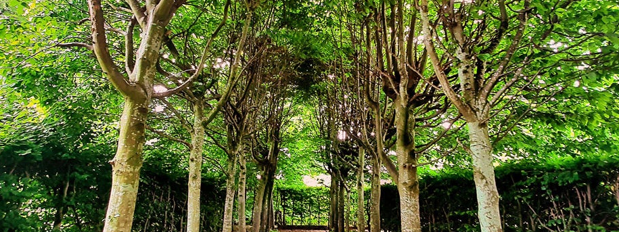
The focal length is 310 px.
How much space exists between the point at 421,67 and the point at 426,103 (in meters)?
0.95

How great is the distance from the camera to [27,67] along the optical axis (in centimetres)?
458

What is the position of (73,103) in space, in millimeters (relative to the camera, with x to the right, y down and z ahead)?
(-3906, -203, 4975)

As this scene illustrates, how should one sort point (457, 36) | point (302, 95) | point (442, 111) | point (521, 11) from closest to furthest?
1. point (521, 11)
2. point (457, 36)
3. point (442, 111)
4. point (302, 95)

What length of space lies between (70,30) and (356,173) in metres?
9.25

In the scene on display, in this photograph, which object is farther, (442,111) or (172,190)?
(172,190)

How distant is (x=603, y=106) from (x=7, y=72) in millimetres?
8005

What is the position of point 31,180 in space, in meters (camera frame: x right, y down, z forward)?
(-3.85, 0.89, 4.17)

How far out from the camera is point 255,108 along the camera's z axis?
867cm

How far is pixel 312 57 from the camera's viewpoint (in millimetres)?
8185

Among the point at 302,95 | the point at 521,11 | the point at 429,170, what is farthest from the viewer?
the point at 302,95

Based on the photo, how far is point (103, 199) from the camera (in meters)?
5.32

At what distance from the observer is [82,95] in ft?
17.7

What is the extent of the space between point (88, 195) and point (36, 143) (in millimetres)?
1158

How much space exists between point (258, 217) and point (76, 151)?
6.66 m

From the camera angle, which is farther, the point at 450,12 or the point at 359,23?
the point at 359,23

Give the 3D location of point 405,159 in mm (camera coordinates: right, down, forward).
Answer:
(1573, 718, 5045)

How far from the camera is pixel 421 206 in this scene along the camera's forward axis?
865cm

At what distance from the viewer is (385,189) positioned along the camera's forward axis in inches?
481

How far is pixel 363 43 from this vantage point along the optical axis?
6.98 meters

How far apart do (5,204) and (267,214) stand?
11.3 m

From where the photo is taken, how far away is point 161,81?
6.34m

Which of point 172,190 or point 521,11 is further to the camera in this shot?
point 172,190
